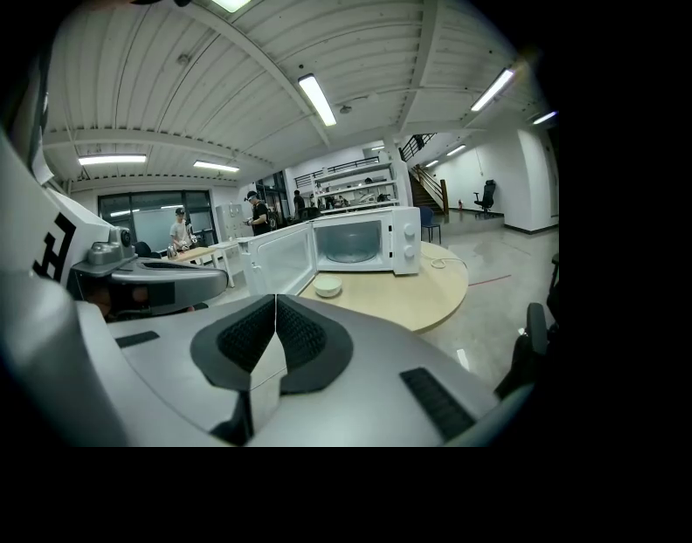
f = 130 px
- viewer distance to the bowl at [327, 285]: 0.42 m
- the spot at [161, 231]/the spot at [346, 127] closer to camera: the spot at [346, 127]
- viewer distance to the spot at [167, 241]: 3.42 m
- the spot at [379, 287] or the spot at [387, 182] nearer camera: the spot at [379, 287]
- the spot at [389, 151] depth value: 2.39 m
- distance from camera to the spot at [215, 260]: 2.17 m
